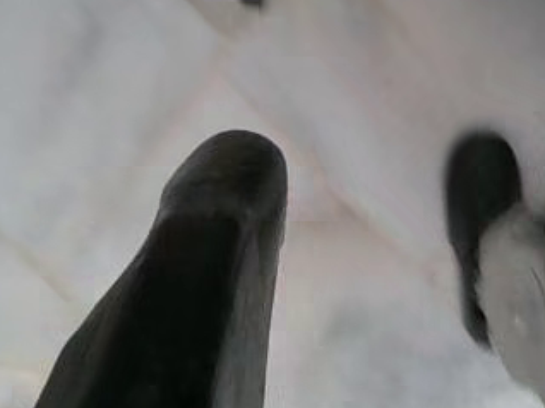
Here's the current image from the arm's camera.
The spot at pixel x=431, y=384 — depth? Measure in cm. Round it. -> About 63 cm.
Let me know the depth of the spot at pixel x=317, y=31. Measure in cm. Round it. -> About 60 cm.
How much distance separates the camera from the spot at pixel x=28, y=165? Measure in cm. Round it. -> About 67 cm.
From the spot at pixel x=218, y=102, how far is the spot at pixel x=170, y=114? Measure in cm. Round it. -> About 5 cm.
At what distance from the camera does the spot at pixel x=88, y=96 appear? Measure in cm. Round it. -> About 65 cm.
